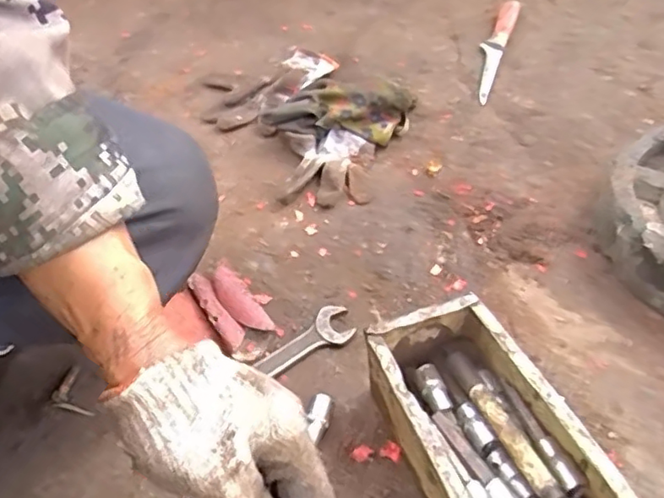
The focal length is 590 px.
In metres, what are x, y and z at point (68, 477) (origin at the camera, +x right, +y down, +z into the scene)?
(-0.214, 0.184, 0.491)

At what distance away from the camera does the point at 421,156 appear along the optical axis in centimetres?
71.9

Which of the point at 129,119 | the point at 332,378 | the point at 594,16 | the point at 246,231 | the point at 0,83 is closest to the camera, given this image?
the point at 0,83

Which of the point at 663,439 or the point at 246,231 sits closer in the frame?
the point at 663,439

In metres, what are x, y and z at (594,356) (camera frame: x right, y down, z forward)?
(0.230, 0.093, 0.528)

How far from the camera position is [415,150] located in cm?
72.7

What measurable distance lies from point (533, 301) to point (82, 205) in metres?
0.421

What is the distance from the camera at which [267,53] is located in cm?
87.8

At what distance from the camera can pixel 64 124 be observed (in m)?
0.319

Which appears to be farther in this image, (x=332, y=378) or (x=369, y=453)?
(x=332, y=378)

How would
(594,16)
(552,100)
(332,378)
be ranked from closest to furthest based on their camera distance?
(332,378) < (552,100) < (594,16)

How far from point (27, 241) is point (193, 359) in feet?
0.355

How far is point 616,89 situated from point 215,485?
2.327 ft

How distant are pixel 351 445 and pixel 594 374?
0.711ft

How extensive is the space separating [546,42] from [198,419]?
2.564 ft

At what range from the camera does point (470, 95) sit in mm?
783

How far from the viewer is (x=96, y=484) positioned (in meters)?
0.486

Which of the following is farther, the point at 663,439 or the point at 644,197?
the point at 644,197

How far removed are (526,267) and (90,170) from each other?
0.430 m

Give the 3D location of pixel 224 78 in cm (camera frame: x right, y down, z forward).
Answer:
(-15.7, -24.8, 84.0)

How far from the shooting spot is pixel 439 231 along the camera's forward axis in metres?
0.640

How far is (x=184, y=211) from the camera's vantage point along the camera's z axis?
0.446 metres

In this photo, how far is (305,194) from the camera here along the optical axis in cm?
68.0
